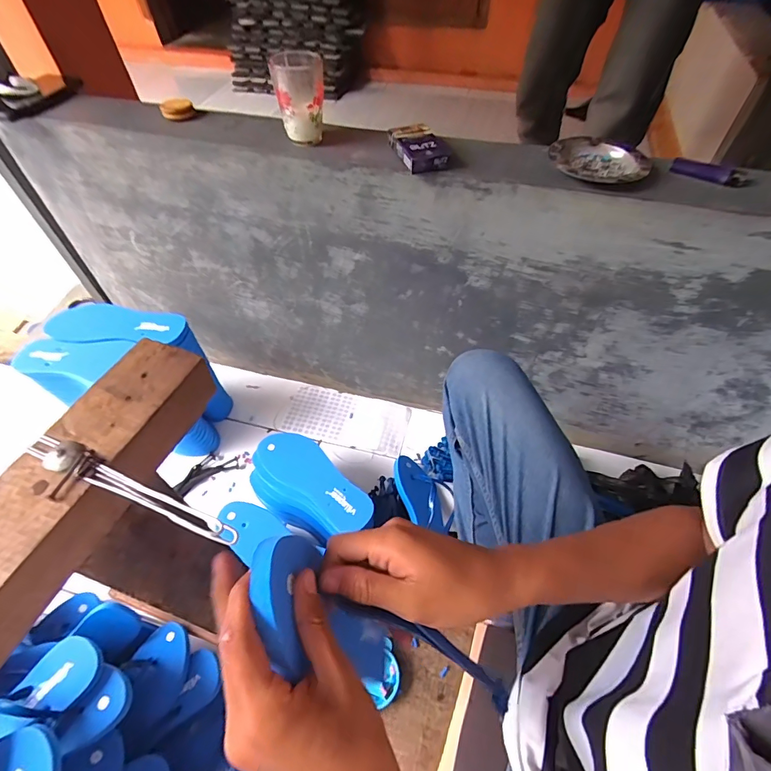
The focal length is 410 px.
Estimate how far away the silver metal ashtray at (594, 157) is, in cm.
51.8
